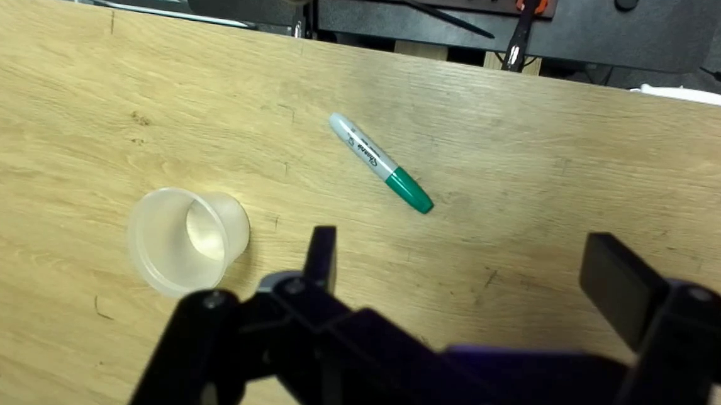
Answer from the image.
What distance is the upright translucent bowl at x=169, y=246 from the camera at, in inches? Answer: 20.6 inches
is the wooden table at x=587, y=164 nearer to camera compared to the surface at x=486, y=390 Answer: no
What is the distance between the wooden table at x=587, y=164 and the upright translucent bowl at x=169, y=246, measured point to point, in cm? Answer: 44.4 centimetres
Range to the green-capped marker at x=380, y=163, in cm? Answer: 46.6 centimetres
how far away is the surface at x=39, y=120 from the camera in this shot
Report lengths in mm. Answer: 579 millimetres
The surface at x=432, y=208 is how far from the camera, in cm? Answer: 47.2 centimetres
